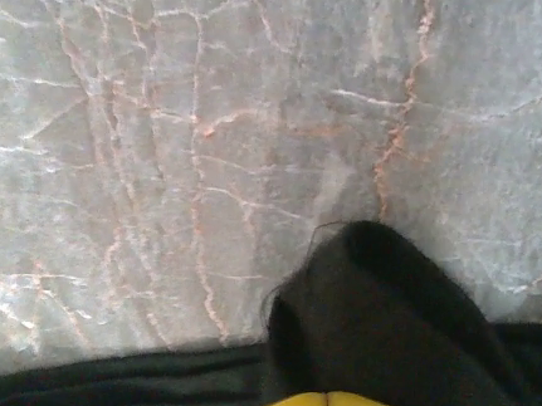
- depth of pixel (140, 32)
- 0.091 meters
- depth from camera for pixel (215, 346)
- 0.112 meters
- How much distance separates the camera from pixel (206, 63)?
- 0.088 meters
